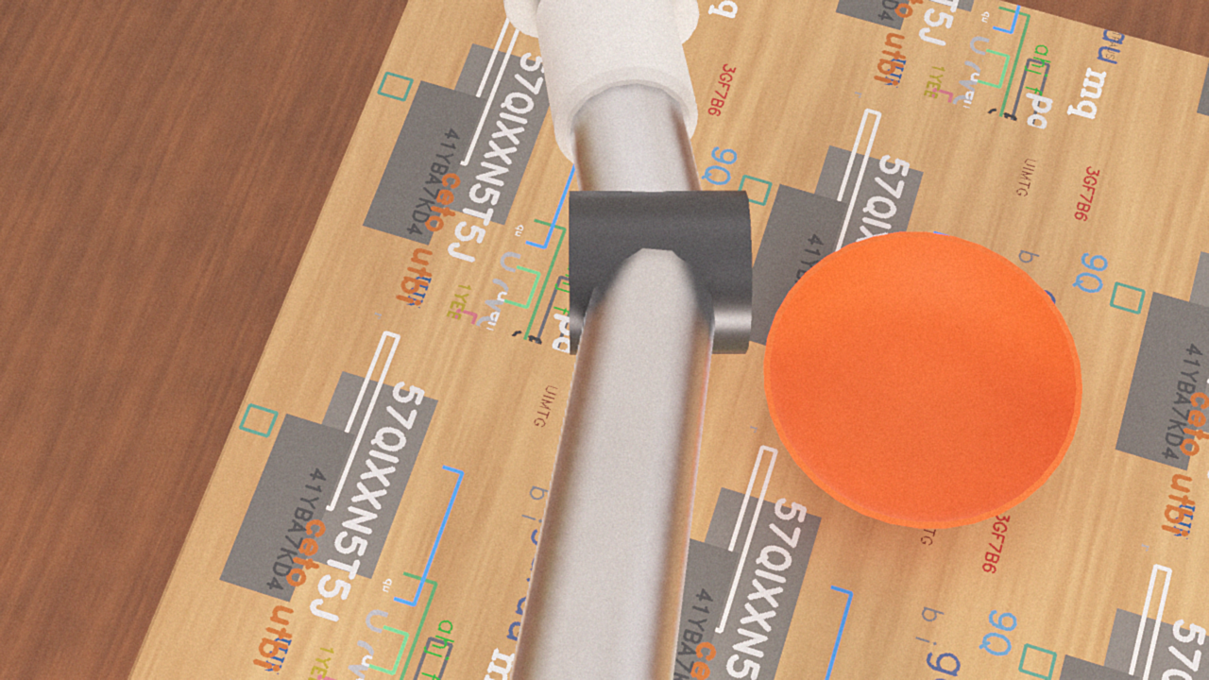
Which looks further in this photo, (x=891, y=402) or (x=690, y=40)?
(x=690, y=40)

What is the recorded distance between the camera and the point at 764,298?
104.3cm

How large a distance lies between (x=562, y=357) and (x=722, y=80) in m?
0.175

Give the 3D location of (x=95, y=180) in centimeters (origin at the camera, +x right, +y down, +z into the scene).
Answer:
(-43.8, -13.7, 181.5)

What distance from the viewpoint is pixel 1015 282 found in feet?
3.313

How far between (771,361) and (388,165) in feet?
0.744

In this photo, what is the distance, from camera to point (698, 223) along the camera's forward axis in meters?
0.657

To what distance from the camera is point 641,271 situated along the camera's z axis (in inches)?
25.31

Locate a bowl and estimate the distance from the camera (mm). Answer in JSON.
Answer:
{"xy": [923, 380], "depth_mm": 1023}

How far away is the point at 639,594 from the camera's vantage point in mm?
529

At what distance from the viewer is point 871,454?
1008 mm

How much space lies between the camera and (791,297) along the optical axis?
3.283ft

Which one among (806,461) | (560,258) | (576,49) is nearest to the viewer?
(576,49)

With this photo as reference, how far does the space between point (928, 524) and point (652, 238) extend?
0.351m

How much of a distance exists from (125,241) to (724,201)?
3.985 ft

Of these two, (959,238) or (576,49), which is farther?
(959,238)

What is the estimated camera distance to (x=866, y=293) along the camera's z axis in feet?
3.370

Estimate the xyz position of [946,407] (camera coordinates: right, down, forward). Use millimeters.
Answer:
(165, 33, 1017)
